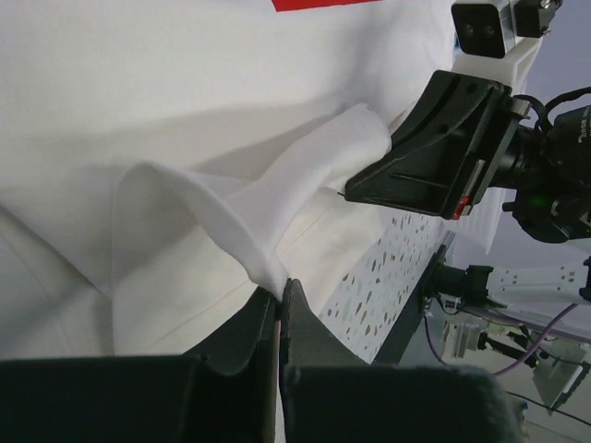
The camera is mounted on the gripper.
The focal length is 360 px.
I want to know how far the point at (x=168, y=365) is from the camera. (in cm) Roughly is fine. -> That's 3 cm.
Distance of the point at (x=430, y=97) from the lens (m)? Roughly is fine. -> I'd estimate 0.26 m.
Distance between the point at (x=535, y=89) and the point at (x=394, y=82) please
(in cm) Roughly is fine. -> Roughly 61 cm in a straight line.
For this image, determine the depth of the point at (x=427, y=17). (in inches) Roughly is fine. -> I'd say 18 in.
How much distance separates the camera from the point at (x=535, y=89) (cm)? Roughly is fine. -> Approximately 80 cm.
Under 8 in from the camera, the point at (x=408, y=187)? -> no
